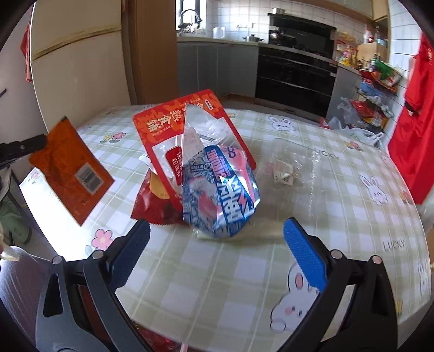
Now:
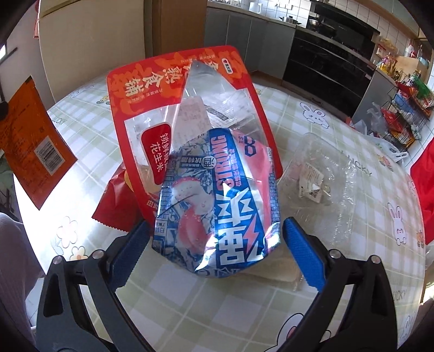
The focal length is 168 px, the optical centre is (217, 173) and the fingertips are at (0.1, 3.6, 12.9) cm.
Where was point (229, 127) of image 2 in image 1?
[216, 144]
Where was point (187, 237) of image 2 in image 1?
[204, 210]
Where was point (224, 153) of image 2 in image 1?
[217, 159]
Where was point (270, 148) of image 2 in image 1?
[243, 151]
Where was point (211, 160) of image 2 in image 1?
[210, 164]
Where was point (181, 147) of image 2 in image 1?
[188, 161]
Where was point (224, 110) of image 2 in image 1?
[210, 134]
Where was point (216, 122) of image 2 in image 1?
[206, 143]
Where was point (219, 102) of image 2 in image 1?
[206, 129]
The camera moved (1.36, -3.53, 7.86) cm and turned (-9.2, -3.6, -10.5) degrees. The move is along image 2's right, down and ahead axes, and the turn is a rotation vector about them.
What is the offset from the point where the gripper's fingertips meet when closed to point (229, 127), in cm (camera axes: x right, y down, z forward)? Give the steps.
Match in image 1: (216, 144)
Lens distortion: too large to triangulate
Estimated depth ≈ 14.5 cm
Right of the camera = (x − centre x) × depth / focal length = (229 − 217) × 14.5 / 168 = 1.0 cm
Down from the camera = (y − centre y) × depth / focal length = (127 − 173) × 14.5 / 168 = -4.0 cm
From the fingertips = (right, down, depth) − fingertips = (1.0, -4.0, 14.5) − (0.1, 3.6, 12.9) = (0.9, -7.6, 1.6) cm
Is that point where the fingertips would close? no
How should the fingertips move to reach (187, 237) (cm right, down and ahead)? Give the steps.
Match in image 1: (204, 210)
Lens distortion: small
Corrected for the turn = (204, 210) rotated by (9.2, 3.6, 10.5) degrees = (211, 181)
Disparity in y = 181 − 237 = -56 px
Pixels from centre = 181 − 173 = 8 px
Depth = (focal length × move down − pixels from centre × move ahead) / disparity = (168 × (-3.53) − 8 × 7.86) / (-56) = (-593.04 − 62.88) / (-56) = -655.92 / (-56) = 11.7 cm
Right of the camera ≈ -2.2 cm
Down from the camera ≈ 4.8 cm
From the fingertips = (right, down, depth) − fingertips = (-2.2, 4.8, 11.7) − (0.1, 3.6, 12.9) = (-2.3, 1.2, -1.2) cm
Is that point where the fingertips would close? maybe
